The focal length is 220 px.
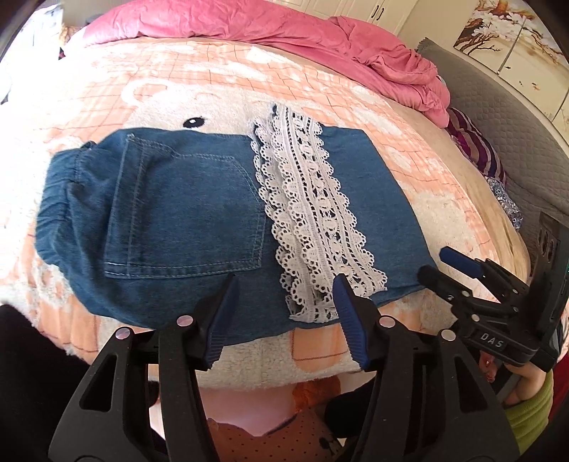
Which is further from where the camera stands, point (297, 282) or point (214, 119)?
point (214, 119)

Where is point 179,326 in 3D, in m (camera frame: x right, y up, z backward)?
(-0.038, -0.036, -0.068)

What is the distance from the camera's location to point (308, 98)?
35.5 centimetres

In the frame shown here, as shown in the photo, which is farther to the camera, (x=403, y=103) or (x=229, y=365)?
(x=403, y=103)

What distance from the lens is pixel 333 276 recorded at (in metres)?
0.143

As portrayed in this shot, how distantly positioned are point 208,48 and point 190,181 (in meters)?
0.523

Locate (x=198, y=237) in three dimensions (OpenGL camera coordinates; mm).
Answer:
(-52, -7, -128)

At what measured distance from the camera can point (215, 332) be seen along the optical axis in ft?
0.237

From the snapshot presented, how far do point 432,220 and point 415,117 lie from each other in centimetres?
67.8

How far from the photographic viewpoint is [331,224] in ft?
0.555

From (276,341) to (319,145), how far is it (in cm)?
19.2

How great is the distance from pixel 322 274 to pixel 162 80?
14.93 inches

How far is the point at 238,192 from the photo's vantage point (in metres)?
0.162

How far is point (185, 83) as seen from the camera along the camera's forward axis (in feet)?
0.899

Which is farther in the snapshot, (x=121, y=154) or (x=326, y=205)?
(x=326, y=205)

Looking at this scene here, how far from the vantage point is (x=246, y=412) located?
41.2 cm

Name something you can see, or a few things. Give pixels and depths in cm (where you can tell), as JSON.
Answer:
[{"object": "blue denim pants", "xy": [185, 220], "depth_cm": 12.7}, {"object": "grey headboard", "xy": [505, 117]}]

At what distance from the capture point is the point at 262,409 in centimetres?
42.4
